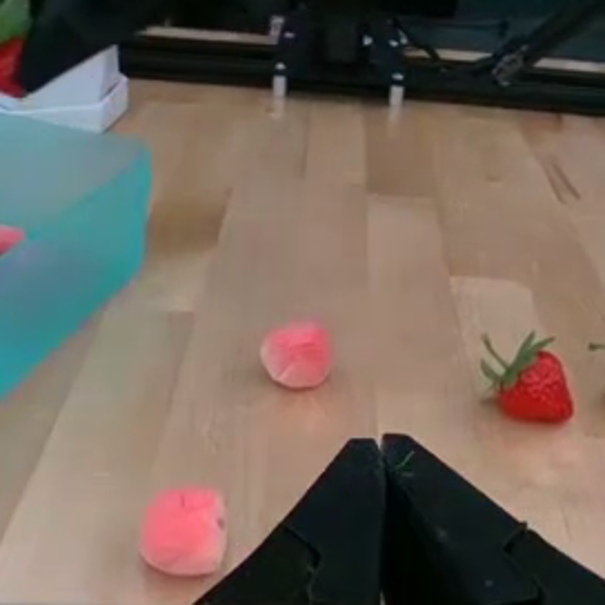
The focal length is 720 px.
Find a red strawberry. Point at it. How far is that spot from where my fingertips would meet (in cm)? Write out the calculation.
Where the fingertips would meet: at (380, 471), depth ≈ 11.0 cm
Red strawberry: at (532, 385), depth ≈ 32.2 cm
Forward = object depth - fingertip depth = 32.2 - 11.0 = 21.2 cm
Right of the fingertips ≈ 8.8 cm
Down from the fingertips ≈ -0.1 cm
Total distance = √(forward² + right² + down²) = √(21.2² + 8.8² + (-0.1)²) = 23.0 cm
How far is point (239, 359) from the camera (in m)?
0.359
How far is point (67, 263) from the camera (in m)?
0.340
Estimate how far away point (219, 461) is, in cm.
30.5
